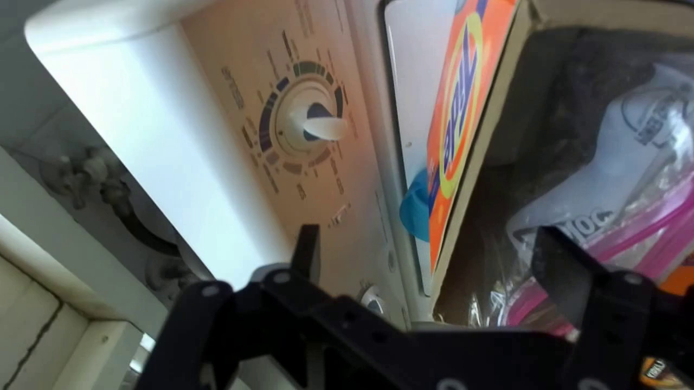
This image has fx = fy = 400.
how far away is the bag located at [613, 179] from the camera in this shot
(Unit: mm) 238 mm
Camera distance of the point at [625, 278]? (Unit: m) 0.115 m
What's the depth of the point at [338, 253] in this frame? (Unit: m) 0.427 m
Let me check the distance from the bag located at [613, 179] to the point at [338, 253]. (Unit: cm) 26.4 cm
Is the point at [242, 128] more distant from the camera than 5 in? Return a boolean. true
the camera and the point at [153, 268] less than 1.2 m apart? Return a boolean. true
